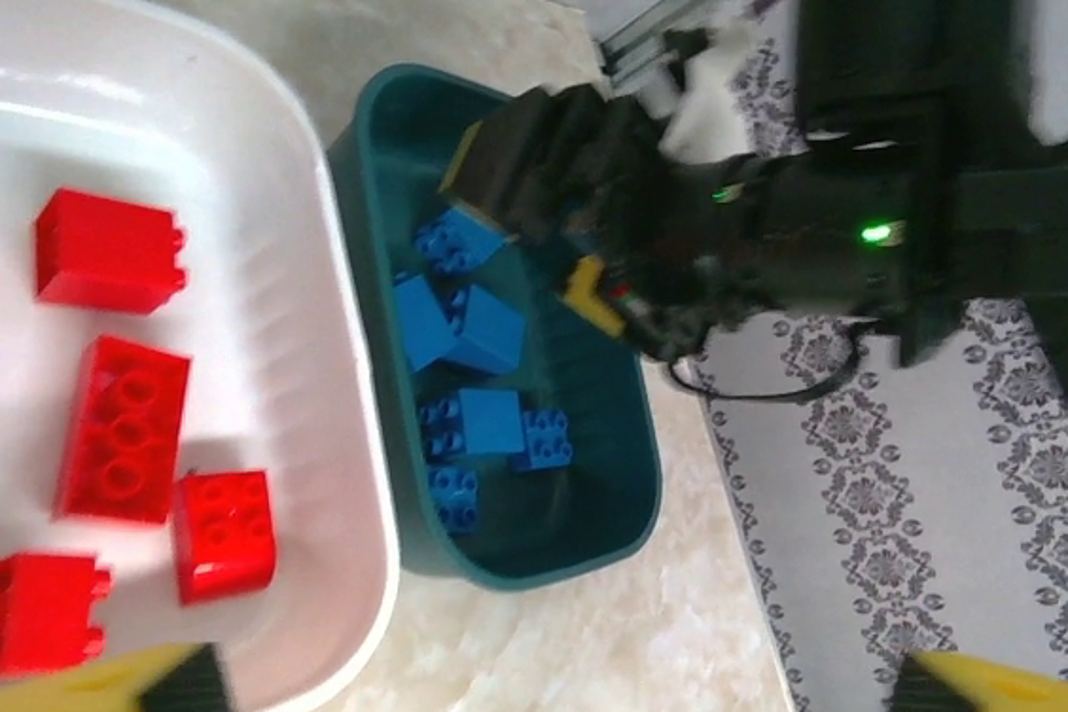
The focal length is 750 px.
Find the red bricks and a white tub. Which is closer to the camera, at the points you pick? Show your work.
Red bricks: at (125, 427), depth: about 25.9 cm
White tub: at (319, 218), depth: about 29.2 cm
Comparison: 25.9 < 29.2
Closer to the camera: red bricks
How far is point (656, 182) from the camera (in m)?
0.288
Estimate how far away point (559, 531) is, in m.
0.421
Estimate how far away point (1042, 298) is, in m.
0.193
